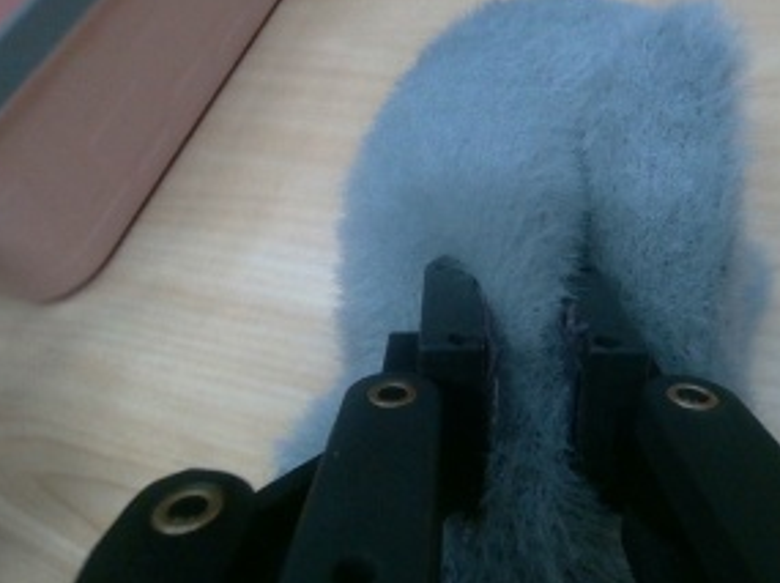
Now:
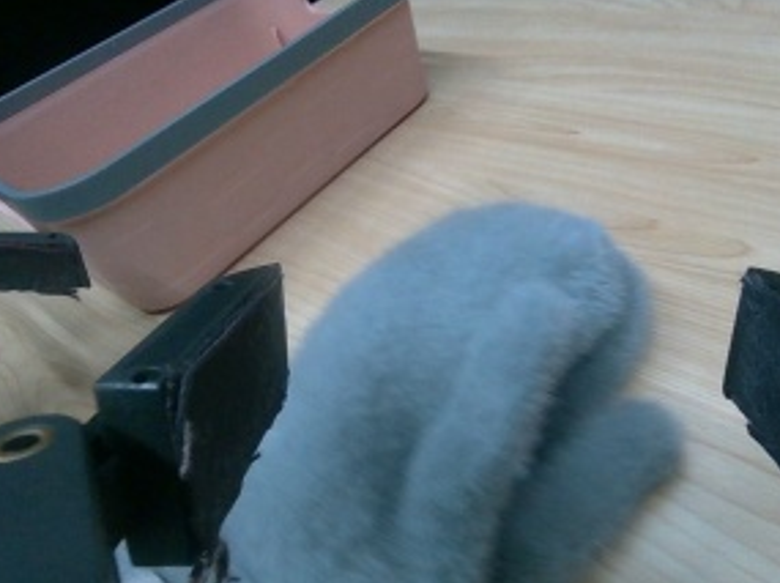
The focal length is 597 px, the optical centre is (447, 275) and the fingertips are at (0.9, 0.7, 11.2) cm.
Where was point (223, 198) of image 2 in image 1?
[100, 133]
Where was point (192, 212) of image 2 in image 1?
[66, 158]
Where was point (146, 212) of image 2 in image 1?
[3, 170]
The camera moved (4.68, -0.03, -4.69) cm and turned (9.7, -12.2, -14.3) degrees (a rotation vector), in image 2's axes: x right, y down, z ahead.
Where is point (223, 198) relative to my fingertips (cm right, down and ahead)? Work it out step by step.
Same point in image 1: (100, 133)
Lens distortion: small
Corrected for the turn = (100, 133) rotated by (-9.7, 12.2, 14.3) degrees = (288, 187)
Disparity in x = 288 - 223 = 65 px
Pixels from centre = 288 - 447 = -159 px
Depth = (focal length · move right - pixels from centre · move ahead) / disparity = (597 · 4.68 - (-159) · (-4.69)) / 65 = (2793.96 - 745.71) / 65 = 2048.25 / 65 = 31.5 cm
Right of the camera = (x - centre x) · depth / focal length = (223 - 447) · 31.5 / 597 = -11.8 cm
Down from the camera = (y - centre y) · depth / focal length = (198 - 275) · 31.5 / 597 = -4.1 cm
From the fingertips = (right, down, depth) - fingertips = (-11.8, -4.1, 31.5) - (0.9, 0.7, 11.2) = (-12.7, -4.8, 20.3) cm
Between the fingers? no
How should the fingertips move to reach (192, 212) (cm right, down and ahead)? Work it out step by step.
Same point in image 1: (66, 158)
Lens distortion: small
Corrected for the turn = (66, 158) rotated by (-9.7, 12.2, 14.3) degrees = (255, 202)
Disparity in x = 255 - 192 = 63 px
Pixels from centre = 255 - 447 = -192 px
Depth = (focal length · move right - pixels from centre · move ahead) / disparity = (597 · 4.68 - (-192) · (-4.69)) / 63 = (2793.96 - 900.48) / 63 = 1893.48 / 63 = 30.1 cm
Right of the camera = (x - centre x) · depth / focal length = (192 - 447) · 30.1 / 597 = -12.9 cm
Down from the camera = (y - centre y) · depth / focal length = (212 - 275) · 30.1 / 597 = -3.2 cm
From the fingertips = (right, down, depth) - fingertips = (-12.9, -3.2, 30.1) - (0.9, 0.7, 11.2) = (-13.8, -3.9, 18.9) cm
Between the fingers? no
